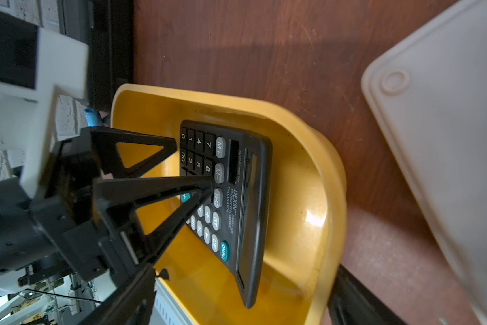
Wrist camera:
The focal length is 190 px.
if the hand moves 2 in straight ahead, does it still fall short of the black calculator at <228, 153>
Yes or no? yes
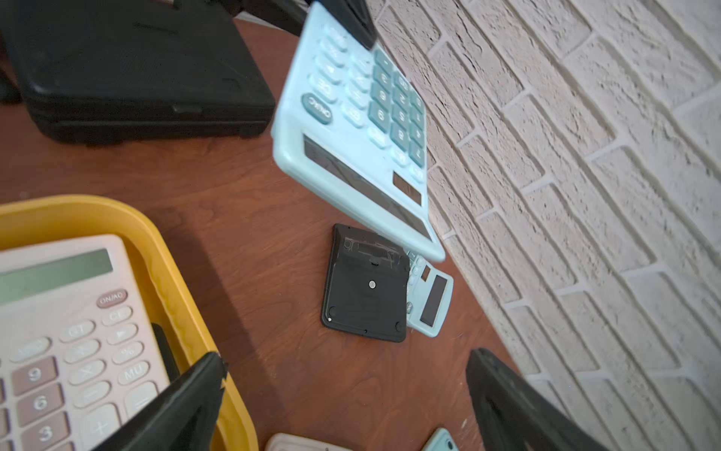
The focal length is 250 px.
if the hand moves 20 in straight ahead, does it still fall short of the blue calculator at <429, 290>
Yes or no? no
